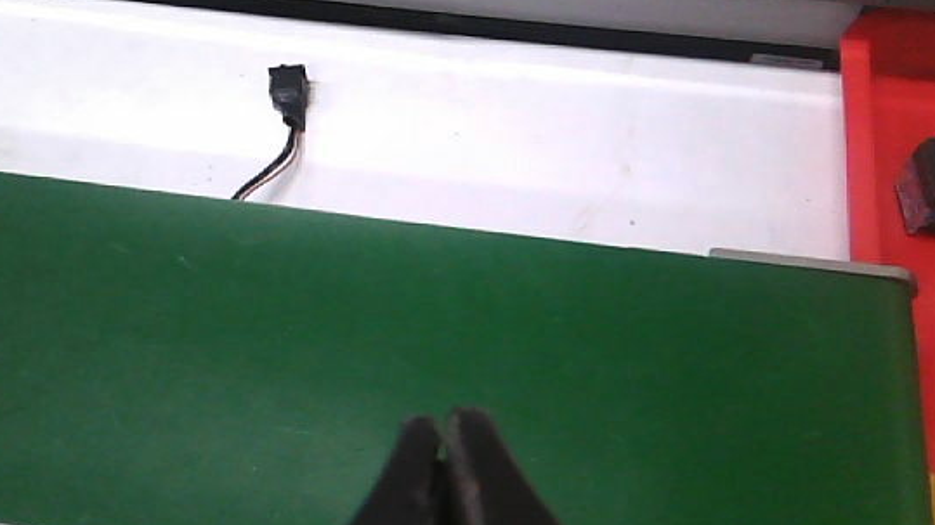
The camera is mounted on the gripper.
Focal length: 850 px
Input: The green conveyor belt sideways from the fingers: how far in m? Count left as positive.
Output: +0.117
Input: Left/right offset of the red tray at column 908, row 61 with respect to the end effector in m? Count left as positive.
Output: -0.240
Input: fingertips to the green conveyor belt, forward component along the gripper's pointing direction only in m?
Output: 0.198
Input: Quick check: fingertips to the red tray, along the approach axis, how far in m?
Output: 0.365
